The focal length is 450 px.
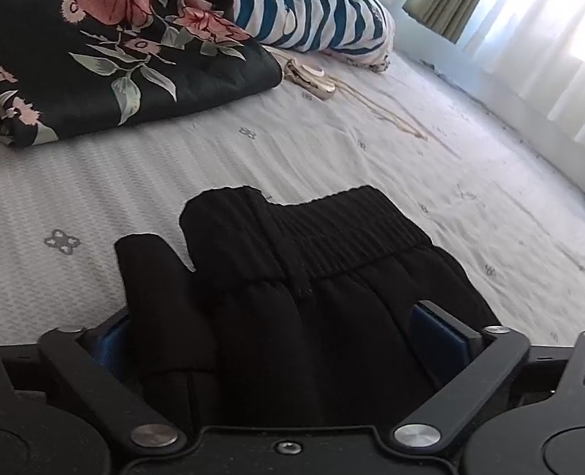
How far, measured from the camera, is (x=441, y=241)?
348mm

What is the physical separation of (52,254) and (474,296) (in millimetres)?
198

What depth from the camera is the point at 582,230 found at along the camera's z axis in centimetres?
83.4

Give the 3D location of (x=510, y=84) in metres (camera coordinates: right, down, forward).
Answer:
(0.837, -0.564, 1.493)

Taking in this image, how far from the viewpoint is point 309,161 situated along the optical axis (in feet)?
1.074

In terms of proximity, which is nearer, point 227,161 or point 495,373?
point 495,373

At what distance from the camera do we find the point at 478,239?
0.401 m

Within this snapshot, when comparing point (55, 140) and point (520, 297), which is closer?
point (55, 140)

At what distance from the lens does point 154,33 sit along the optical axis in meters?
0.321

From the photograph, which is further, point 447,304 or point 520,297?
point 520,297

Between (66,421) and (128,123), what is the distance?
0.197 m

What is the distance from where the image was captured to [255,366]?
0.127m

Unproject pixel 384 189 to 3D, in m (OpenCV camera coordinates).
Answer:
(0.077, -0.040, 0.368)

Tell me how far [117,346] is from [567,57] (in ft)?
5.773

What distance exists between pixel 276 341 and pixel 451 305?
0.107m

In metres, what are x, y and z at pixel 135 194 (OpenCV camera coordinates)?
(-0.073, -0.019, 0.198)

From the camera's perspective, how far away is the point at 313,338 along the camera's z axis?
0.507 ft

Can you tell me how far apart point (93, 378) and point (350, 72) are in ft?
2.336

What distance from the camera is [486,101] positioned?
1.584 m

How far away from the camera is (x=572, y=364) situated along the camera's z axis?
77mm

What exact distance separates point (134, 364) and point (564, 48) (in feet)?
5.772

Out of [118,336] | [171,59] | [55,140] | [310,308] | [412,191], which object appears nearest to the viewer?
[118,336]

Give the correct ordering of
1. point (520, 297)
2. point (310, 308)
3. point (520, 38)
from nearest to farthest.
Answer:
point (310, 308), point (520, 297), point (520, 38)
